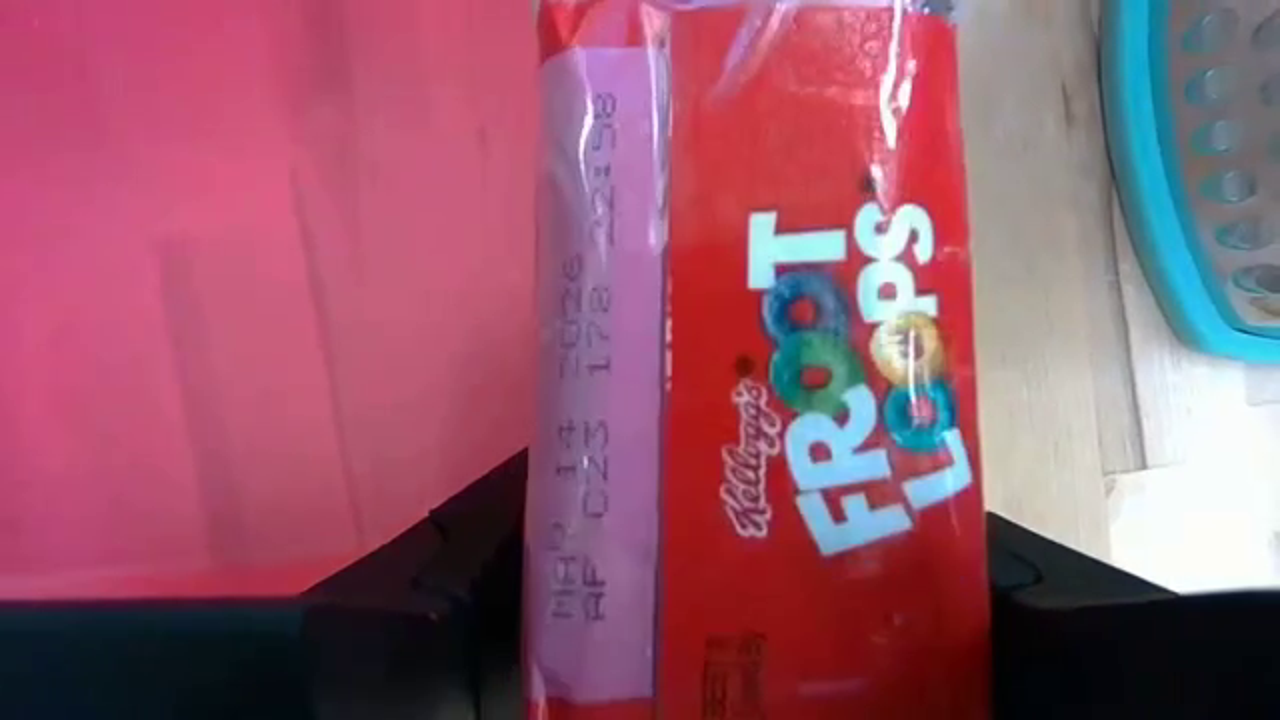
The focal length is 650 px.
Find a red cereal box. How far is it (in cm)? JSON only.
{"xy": [757, 559], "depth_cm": 5.3}
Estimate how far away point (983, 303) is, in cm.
18.7
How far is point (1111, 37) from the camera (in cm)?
17.6
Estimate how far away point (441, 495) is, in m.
0.19
